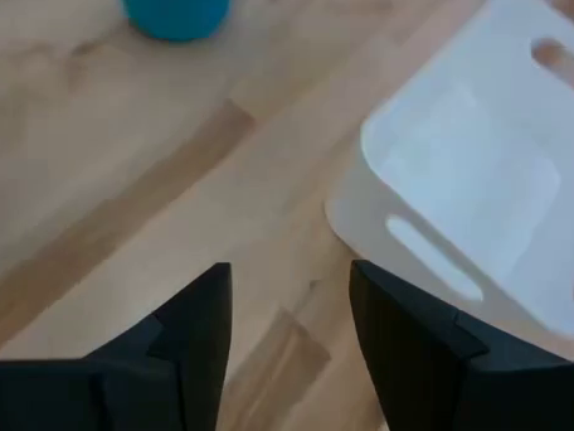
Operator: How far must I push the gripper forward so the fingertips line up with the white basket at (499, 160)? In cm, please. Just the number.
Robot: 22.1
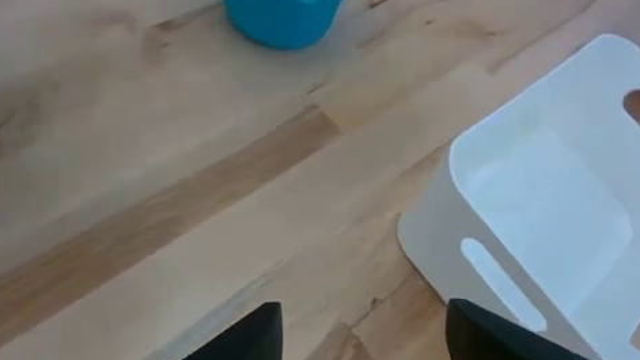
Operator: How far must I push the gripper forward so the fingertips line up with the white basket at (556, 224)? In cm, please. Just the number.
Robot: 22.1
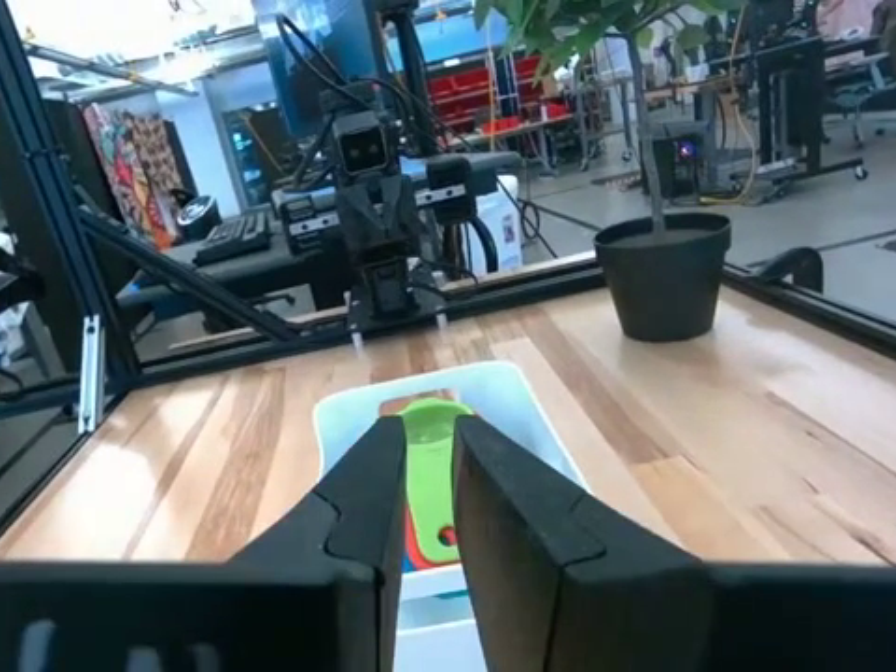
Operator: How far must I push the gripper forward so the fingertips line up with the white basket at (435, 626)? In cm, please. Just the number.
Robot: 9.0
